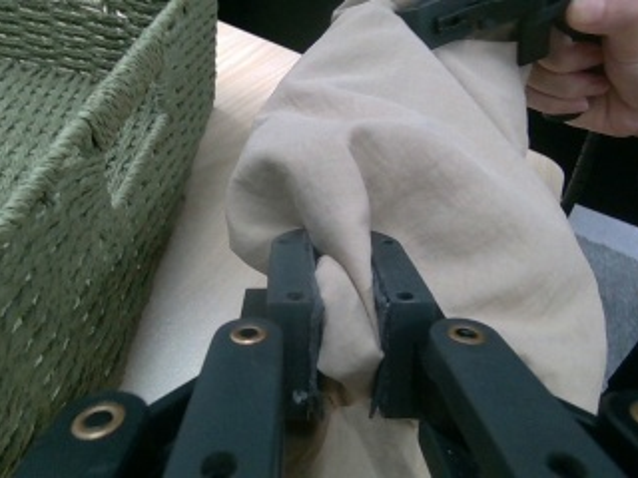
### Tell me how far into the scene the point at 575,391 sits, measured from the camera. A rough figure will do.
10 centimeters.

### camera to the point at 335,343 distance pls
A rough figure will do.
9 centimeters.

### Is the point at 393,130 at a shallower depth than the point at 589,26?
Yes.

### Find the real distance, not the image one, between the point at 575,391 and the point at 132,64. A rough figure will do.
19 centimeters.

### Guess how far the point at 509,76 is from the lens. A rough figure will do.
24 centimeters.

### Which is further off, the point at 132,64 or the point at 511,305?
The point at 132,64.

